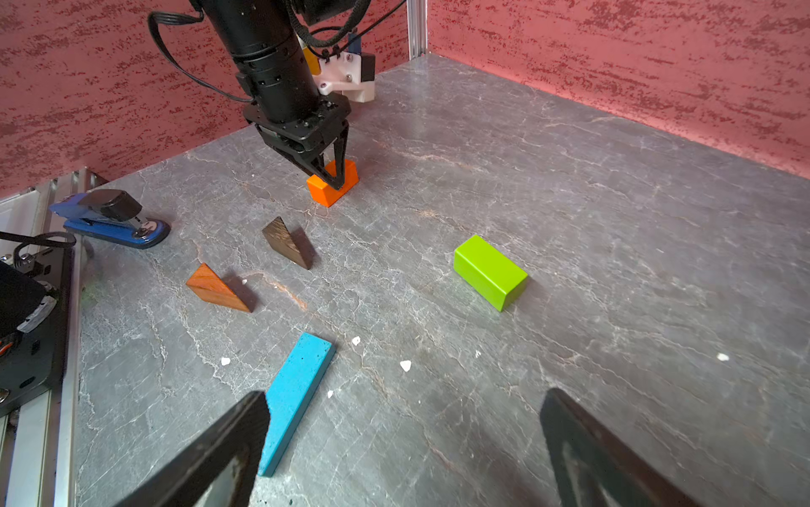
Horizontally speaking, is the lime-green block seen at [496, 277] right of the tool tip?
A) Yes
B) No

A)

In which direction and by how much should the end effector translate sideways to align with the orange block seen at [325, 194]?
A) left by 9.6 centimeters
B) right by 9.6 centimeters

A)

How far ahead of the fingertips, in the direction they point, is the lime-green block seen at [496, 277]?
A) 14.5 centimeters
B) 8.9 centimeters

A)

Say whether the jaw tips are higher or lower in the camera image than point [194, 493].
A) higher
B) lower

A)

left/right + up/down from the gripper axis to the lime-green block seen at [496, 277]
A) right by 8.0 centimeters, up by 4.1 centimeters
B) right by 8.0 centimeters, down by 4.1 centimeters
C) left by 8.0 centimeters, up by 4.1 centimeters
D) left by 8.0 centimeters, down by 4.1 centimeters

B)

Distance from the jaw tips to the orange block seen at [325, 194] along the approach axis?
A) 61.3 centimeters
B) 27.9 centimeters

B)

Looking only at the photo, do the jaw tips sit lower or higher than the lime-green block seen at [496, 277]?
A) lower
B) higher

A)

